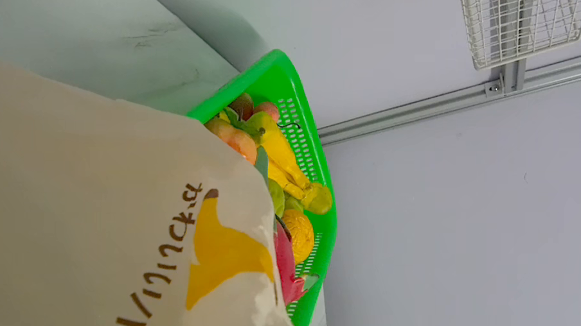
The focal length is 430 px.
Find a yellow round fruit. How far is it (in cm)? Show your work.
Location: (306, 239)
Edges: (293, 209), (307, 257)
Size in pixels = √((307 − 293)² + (257 − 209)²) = 50 px
Physical size ≈ 6.2 cm
Depth = focal length × physical size ÷ size in pixels = 430 × 6.2 ÷ 50 = 53.3 cm
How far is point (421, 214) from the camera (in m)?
0.85
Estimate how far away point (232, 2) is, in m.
0.55
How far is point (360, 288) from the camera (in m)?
0.89
